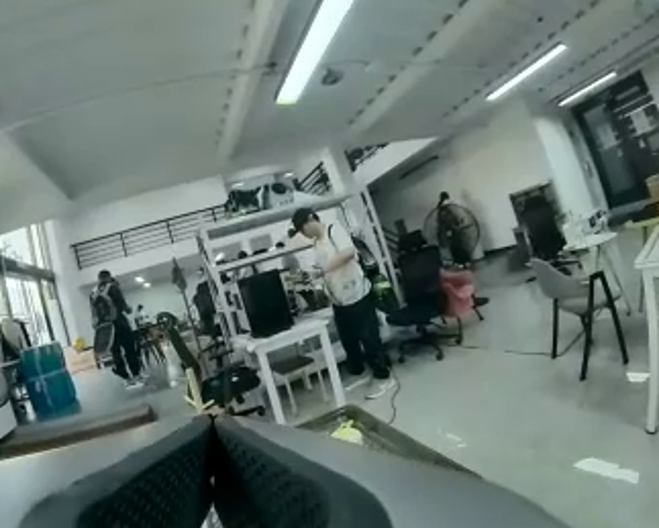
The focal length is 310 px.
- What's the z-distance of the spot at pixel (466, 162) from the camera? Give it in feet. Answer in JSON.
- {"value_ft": 18.6}
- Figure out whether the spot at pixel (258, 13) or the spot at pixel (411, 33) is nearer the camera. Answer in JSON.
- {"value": "spot at pixel (258, 13)"}
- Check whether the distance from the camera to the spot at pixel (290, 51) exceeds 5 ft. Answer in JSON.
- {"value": true}
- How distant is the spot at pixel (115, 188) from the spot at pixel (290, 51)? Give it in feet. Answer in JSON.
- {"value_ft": 7.6}
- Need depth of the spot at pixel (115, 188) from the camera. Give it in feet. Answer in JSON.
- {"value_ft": 9.1}
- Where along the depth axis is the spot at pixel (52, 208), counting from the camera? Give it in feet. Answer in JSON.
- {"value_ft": 7.8}
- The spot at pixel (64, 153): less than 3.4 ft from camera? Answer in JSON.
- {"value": false}
